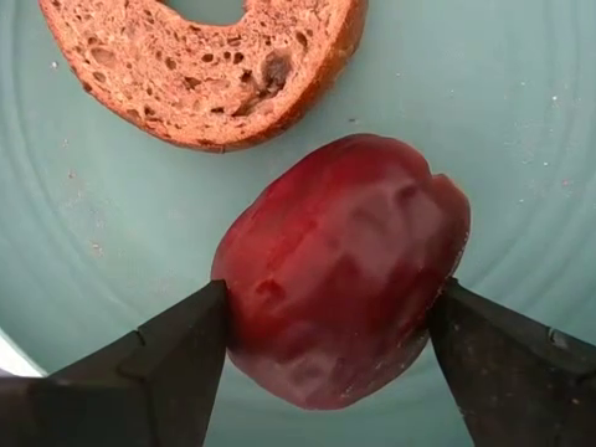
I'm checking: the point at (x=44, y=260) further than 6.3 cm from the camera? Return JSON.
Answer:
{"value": true}
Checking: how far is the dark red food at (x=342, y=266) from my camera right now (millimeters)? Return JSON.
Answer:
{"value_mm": 92}
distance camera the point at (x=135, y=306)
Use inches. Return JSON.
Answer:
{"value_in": 6.4}
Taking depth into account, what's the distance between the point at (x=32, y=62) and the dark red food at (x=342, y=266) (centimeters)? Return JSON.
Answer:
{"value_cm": 13.8}
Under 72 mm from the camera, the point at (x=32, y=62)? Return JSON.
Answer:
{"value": false}
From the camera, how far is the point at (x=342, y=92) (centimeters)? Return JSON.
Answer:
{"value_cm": 13.6}
